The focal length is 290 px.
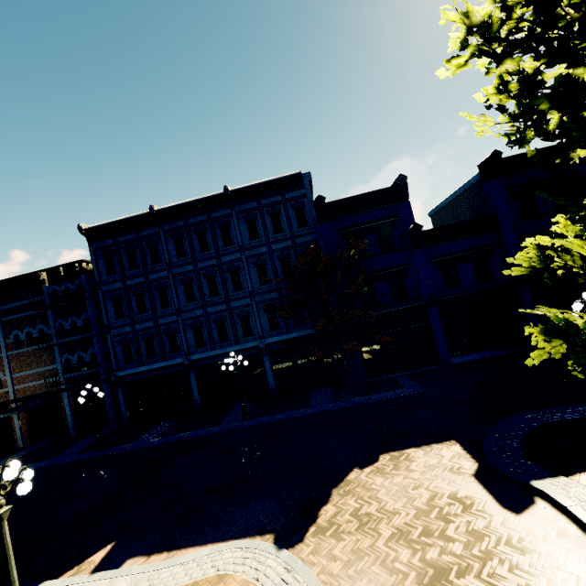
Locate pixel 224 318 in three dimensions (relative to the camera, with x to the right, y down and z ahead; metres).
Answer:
(-4.41, 1.63, 18.94)

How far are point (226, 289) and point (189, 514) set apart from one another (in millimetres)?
12158

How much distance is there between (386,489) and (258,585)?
3.93m

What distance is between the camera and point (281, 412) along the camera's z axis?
51.5ft

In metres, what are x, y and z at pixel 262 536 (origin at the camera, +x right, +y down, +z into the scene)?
(-0.78, 6.17, 7.44)

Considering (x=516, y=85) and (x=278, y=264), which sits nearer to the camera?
(x=516, y=85)

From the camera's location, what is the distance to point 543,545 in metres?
5.59

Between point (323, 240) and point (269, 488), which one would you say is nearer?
point (269, 488)

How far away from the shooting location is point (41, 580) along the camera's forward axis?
7668 millimetres

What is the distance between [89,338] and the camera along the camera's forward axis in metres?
19.8

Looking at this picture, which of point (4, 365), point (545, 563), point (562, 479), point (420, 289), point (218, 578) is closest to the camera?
point (545, 563)

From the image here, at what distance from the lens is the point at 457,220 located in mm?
21984

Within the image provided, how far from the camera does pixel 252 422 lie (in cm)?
1514

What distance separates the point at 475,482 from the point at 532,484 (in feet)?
3.96

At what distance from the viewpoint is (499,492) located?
710 cm

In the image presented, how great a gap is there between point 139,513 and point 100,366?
45.3ft

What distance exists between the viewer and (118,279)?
1950 centimetres

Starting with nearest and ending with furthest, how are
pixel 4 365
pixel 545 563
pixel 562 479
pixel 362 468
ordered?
pixel 545 563
pixel 562 479
pixel 362 468
pixel 4 365

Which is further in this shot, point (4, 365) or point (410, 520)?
point (4, 365)

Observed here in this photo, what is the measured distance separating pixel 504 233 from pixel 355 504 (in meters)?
16.9

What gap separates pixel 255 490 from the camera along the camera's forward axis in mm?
9445

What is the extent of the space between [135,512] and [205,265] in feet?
42.9

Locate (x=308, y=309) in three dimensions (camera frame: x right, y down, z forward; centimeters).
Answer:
(95, 106, 1841)
